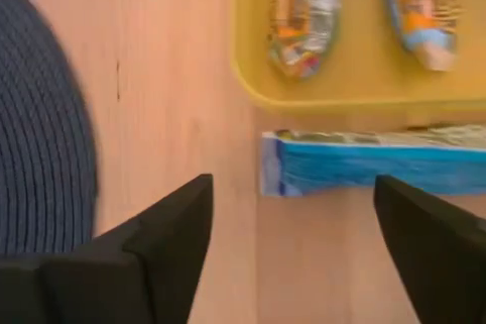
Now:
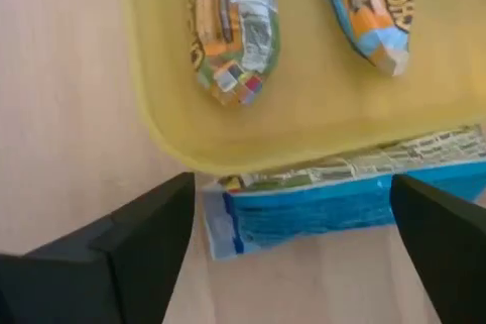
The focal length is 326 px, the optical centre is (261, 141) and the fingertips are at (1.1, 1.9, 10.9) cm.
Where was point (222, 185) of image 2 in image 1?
[277, 135]
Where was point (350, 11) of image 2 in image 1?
[401, 13]
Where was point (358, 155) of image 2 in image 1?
[389, 132]
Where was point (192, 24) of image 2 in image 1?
[272, 13]
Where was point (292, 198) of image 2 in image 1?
[329, 150]
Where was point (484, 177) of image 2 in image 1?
out of view
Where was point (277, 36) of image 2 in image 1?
[336, 27]
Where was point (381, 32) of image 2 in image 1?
[425, 32]
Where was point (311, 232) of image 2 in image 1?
[342, 183]
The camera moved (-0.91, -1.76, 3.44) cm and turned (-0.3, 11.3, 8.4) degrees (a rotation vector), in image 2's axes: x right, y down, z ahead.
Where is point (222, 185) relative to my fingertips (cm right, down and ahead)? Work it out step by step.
In image 1: (277, 135)
Lens distortion: small
Corrected for the turn = (277, 135) rotated by (0.3, -11.3, -8.4) degrees = (211, 136)
Shift in y = 136 − 185 = -49 px
Pixels from centre = 136 − 141 = -5 px
Depth = (focal length × move down − pixels from centre × move ahead) / shift = (326 × (-1.76) − (-5) × 3.44) / (-49) = (-573.76 − (-17.2)) / (-49) = -556.56 / (-49) = 11.4 cm
Right of the camera = (x − centre x) × depth / focal length = (222 − 261) × 11.4 / 326 = -1.4 cm
Down from the camera = (y − centre y) × depth / focal length = (185 − 141) × 11.4 / 326 = 1.5 cm
From the fingertips = (right, down, depth) − fingertips = (-1.4, 1.5, 11.4) − (1.1, 1.9, 10.9) = (-2.5, -0.4, 0.5) cm
Between the fingers? maybe
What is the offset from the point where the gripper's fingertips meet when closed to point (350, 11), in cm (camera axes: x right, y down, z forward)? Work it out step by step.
In image 1: (401, 13)
Lens distortion: small
Corrected for the turn = (401, 13) rotated by (0.3, -11.3, -8.4) degrees = (312, 5)
Shift in x = 312 − 350 = -38 px
Pixels from centre = 312 − 261 = 51 px
Depth = (focal length × move right − pixels from centre × move ahead) / shift = (326 × (-0.91) − 51 × 3.44) / (-38) = (-296.66 − 175.44) / (-38) = -472.1 / (-38) = 12.4 cm
Right of the camera = (x − centre x) × depth / focal length = (350 − 261) × 12.4 / 326 = 3.4 cm
Down from the camera = (y − centre y) × depth / focal length = (11 − 141) × 12.4 / 326 = -4.9 cm
From the fingertips = (right, down, depth) − fingertips = (3.4, -4.9, 12.4) − (1.1, 1.9, 10.9) = (2.3, -6.8, 1.5) cm
Between the fingers? no
